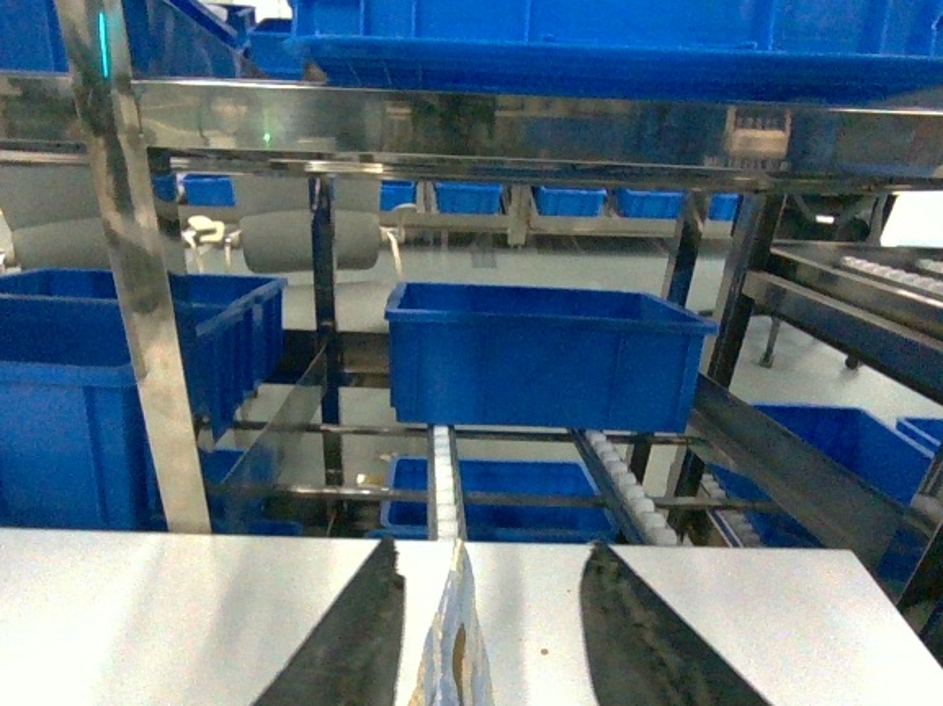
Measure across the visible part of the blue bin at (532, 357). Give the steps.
Physical size: about 44.1 cm
Edges: (391, 351), (696, 364)
Size in the image = sqrt((696 - 391)^2 + (364 - 351)^2) = 305 px
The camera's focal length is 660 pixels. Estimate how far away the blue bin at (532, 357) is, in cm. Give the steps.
Distance = focal length * physical size / size in the image = 660 * 44.1 / 305 = 95.4 cm
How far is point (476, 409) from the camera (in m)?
0.971
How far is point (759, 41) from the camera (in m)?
0.375
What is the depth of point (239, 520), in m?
0.674
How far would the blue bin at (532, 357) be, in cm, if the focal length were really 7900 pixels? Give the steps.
Distance = focal length * physical size / size in the image = 7900 * 44.1 / 305 = 1142.3 cm
